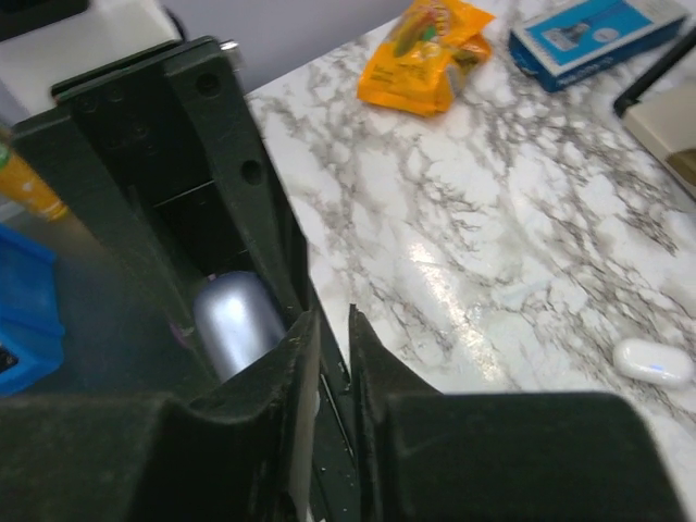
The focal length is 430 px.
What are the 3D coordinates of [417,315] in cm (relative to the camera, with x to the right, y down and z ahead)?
(7.7, 6.1, 49.9)

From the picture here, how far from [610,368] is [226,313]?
42.4 centimetres

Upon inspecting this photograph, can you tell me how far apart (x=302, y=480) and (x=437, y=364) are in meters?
0.393

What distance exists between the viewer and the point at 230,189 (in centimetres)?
15.7

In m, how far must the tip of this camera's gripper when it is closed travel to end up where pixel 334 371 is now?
0.364

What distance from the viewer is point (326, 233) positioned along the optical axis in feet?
1.888

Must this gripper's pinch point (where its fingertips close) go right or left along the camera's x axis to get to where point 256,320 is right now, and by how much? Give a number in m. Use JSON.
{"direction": "left", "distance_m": 0.027}

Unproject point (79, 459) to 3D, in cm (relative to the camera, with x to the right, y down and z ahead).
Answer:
(-2.0, 1.4, 3.1)

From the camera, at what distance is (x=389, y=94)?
608 mm

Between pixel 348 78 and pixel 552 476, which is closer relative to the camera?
pixel 552 476

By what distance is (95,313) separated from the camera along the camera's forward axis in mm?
612

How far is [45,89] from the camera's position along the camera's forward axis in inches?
5.84

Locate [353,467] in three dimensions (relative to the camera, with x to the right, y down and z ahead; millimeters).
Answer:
(3, 215, 449)

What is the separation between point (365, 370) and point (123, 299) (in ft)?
2.025

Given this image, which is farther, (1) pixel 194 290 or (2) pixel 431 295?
(2) pixel 431 295

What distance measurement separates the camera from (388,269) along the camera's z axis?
0.532 metres

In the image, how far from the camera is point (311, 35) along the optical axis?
71.5cm

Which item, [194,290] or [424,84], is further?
[424,84]

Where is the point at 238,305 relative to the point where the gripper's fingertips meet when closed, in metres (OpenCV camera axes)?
(-0.033, -0.005, 0.000)

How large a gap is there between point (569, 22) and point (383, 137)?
0.298 meters

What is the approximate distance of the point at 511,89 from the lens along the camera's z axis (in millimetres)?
597

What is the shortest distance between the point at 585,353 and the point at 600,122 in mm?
304

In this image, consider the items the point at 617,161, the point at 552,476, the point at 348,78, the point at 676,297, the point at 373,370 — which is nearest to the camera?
the point at 552,476

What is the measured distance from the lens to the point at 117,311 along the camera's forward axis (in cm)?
60.4

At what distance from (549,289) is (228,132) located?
0.424 metres

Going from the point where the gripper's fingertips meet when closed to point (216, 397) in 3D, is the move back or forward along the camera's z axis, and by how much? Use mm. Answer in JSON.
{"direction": "back", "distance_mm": 73}

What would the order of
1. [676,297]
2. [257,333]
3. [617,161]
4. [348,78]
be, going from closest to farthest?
[257,333] < [676,297] < [617,161] < [348,78]
